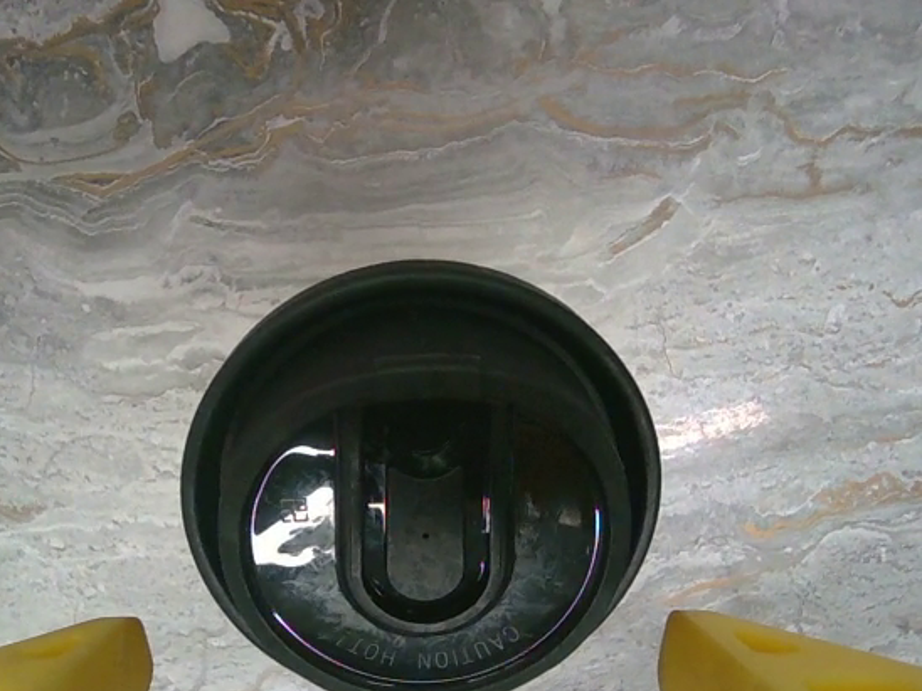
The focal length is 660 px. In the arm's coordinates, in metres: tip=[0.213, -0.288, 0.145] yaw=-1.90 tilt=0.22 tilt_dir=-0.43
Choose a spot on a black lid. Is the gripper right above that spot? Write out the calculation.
Black lid: at (419, 488)
Where the gripper would land: (398, 581)
Offset right in the picture: about 0.004 m
Offset up in the picture: about 0.017 m
Picture right, in the arm's axes = (cos(yaw), sin(yaw)) = (cos(-1.90), sin(-1.90)) = (-0.323, -0.946)
Picture up, in the arm's axes = (-sin(yaw), cos(yaw)) = (0.946, -0.323)
Move = offset right * picture right + offset up * picture up = 0.004 * (-0.323, -0.946) + 0.017 * (0.946, -0.323) = (0.015, -0.009) m
Target = tip + move = (0.213, -0.288) + (0.015, -0.009) = (0.228, -0.297) m
Distance to move = sqrt(0.015^2 + (-0.009)^2) = 0.017 m
Lined up (within 0.02 m)? 0.017 < 0.02, so yes
